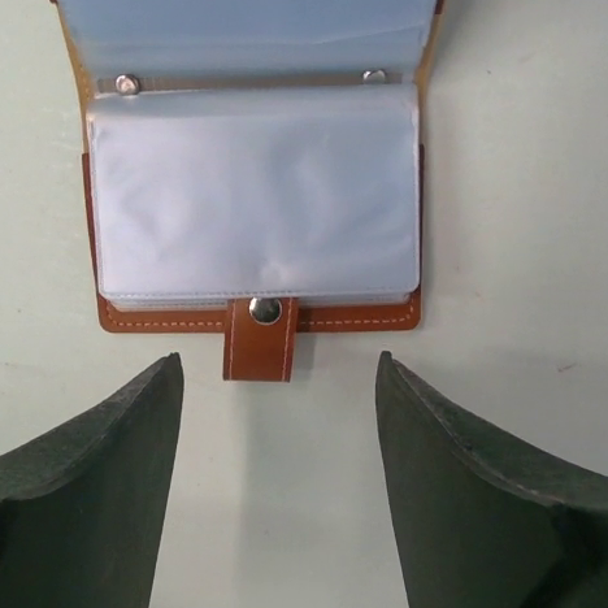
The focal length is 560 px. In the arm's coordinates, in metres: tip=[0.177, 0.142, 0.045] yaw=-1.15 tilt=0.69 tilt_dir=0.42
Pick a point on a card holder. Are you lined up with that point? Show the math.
Card holder: pixel (252, 161)
Spot straight below the gripper: (276, 346)
Error right in the picture ~ -0.007 m
Error up in the picture ~ 0.055 m
Picture right, in the arm's axes = (cos(yaw), sin(yaw)) = (cos(-1.15), sin(-1.15)) = (0.408, -0.913)
Picture up, in the arm's axes = (-sin(yaw), cos(yaw)) = (0.913, 0.408)
Move = error right * picture right + error up * picture up = -0.007 * (0.408, -0.913) + 0.055 * (0.913, 0.408) = (0.047, 0.029) m
Target = tip + move = (0.177, 0.142) + (0.047, 0.029) = (0.224, 0.171) m
Distance to move = sqrt(0.047**2 + 0.029**2) = 0.055 m
Lined up (within 0.02 m)? 0.055 >= 0.02, so no
